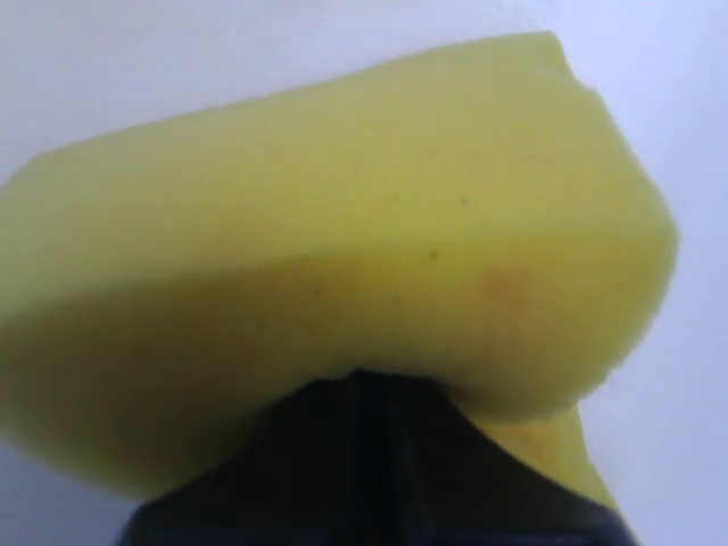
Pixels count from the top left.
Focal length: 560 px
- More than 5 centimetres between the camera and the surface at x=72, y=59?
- Yes.
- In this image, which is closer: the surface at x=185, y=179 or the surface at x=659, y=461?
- The surface at x=185, y=179.
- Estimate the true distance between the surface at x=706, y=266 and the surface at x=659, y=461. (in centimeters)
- Approx. 4.9 centimetres.
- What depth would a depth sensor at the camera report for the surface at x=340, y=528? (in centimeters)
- Approx. 6.1 centimetres.
